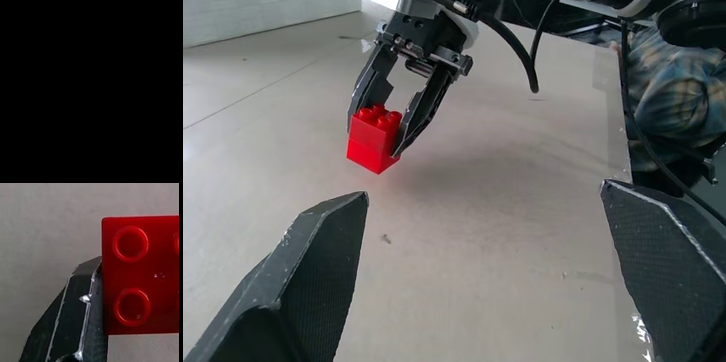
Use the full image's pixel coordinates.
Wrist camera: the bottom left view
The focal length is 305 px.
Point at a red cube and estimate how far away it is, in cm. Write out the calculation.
Position in the image: (160, 273)
Edges: (159, 215), (162, 333)
Span in the image = sqrt((162 - 159)^2 + (333 - 215)^2) = 118 px
Actual span ≈ 3.0 cm
Depth = focal length * actual span / span in the image = 305 * 3.0 / 118 = 7.8 cm
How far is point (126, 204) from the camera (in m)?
0.139
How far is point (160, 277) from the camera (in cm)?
7.9
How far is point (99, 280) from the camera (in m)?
0.079
